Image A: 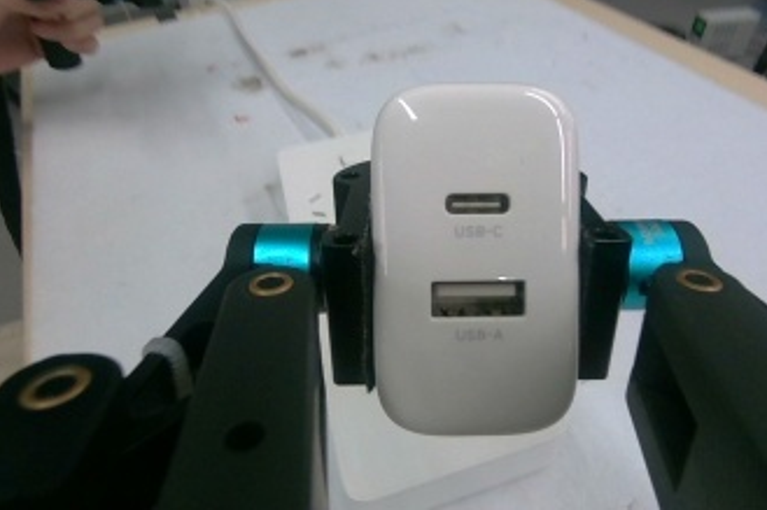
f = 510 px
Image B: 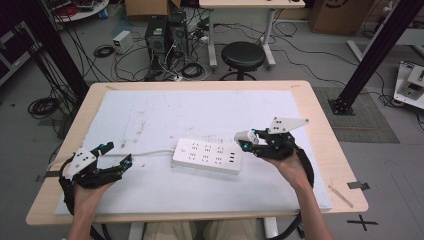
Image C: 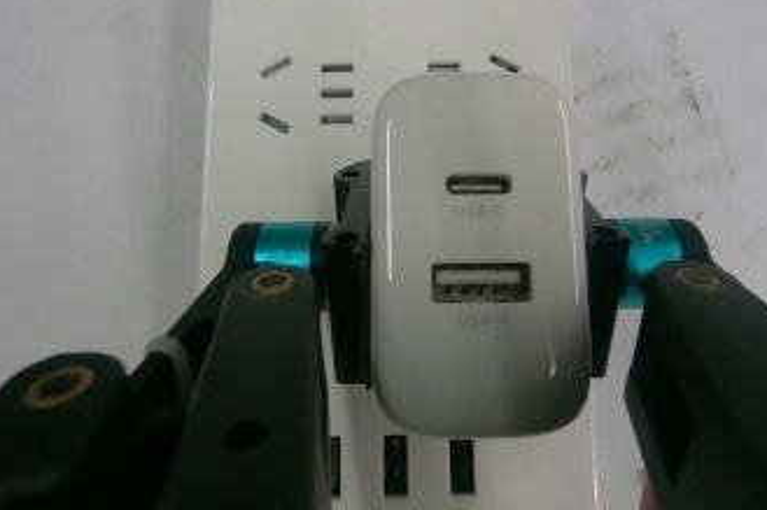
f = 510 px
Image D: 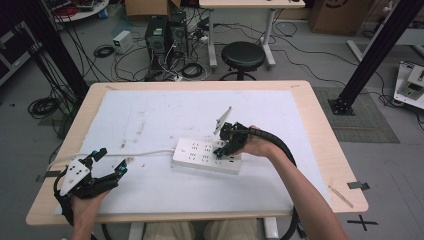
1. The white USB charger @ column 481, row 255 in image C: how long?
around 6.1 cm
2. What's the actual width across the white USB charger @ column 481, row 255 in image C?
around 3.5 cm
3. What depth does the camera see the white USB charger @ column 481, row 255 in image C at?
around 8.3 cm
